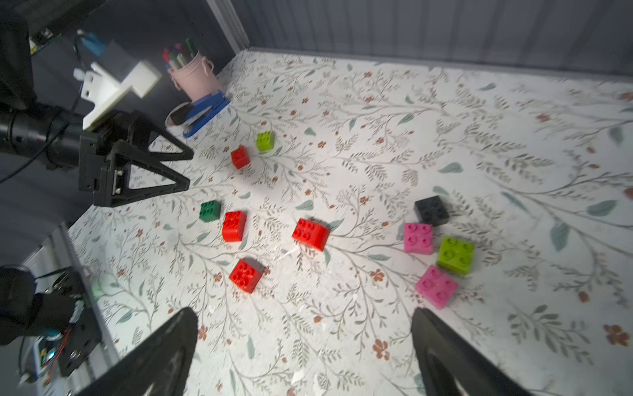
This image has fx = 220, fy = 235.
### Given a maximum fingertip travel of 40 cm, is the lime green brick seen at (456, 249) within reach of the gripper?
yes

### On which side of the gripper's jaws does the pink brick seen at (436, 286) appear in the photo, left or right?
right

